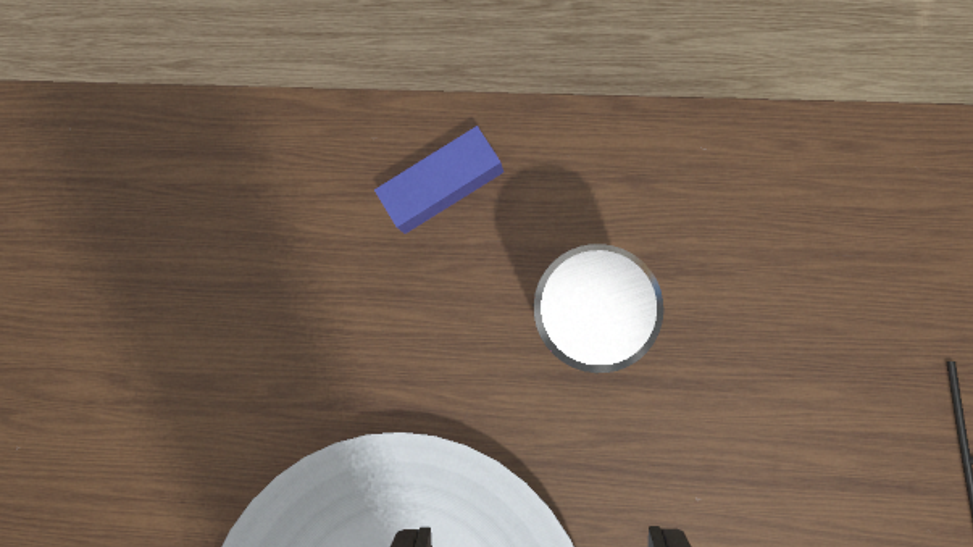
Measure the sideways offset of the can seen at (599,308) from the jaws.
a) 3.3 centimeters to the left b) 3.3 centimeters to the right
b
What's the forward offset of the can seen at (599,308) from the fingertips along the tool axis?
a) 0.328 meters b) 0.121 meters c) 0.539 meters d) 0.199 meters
d
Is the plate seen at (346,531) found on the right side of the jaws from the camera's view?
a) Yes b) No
b
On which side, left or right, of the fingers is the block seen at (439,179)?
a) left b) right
a
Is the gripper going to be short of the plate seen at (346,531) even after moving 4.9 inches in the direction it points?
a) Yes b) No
a
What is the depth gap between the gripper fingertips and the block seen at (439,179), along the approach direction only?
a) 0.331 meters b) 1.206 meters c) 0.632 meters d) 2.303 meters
a
